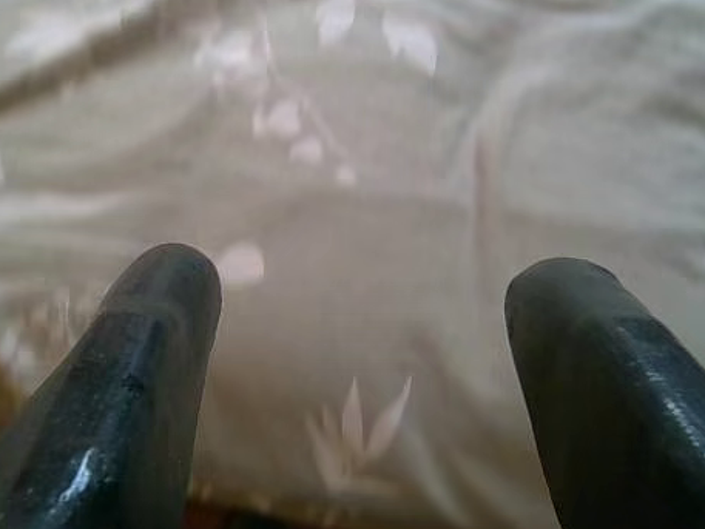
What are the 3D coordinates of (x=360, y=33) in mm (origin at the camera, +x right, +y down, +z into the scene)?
(4, -123, 328)

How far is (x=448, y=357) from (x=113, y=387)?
0.25 meters

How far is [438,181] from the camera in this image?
315mm

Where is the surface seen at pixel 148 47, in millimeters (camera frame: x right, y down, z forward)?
(-103, -110, 305)

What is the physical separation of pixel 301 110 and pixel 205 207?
0.07m

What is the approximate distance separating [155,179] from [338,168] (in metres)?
0.09

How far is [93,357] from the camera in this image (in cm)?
6.6

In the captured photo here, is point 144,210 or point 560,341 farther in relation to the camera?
point 144,210

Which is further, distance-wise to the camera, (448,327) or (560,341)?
(448,327)

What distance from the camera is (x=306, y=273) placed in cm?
29.3

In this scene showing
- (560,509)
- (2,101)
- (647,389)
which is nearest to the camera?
(647,389)

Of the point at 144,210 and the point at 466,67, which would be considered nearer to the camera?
the point at 144,210

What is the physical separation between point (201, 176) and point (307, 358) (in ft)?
0.33

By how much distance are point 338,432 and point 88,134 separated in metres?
0.18

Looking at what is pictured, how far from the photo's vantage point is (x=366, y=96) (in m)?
0.32

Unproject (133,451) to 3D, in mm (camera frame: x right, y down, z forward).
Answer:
(-21, 18, 59)

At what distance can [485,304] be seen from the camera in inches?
11.97

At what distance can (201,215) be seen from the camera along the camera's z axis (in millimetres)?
292

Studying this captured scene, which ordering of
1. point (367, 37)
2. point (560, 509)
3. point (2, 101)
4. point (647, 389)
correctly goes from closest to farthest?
point (647, 389) < point (560, 509) < point (2, 101) < point (367, 37)

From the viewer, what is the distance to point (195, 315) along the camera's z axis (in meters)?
0.09

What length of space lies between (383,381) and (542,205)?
0.398ft

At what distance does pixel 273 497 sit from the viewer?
31.2 cm

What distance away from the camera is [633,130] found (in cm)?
34.0
